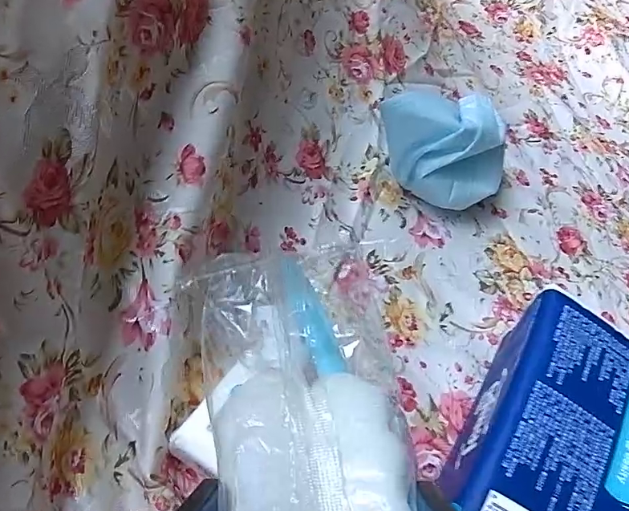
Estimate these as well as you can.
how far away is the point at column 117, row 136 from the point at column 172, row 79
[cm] 4cm
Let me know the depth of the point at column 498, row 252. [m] 0.35m
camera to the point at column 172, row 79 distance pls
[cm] 25cm
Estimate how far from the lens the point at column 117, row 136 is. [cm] 23cm
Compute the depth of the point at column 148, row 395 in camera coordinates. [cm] 23cm
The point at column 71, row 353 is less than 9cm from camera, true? nope
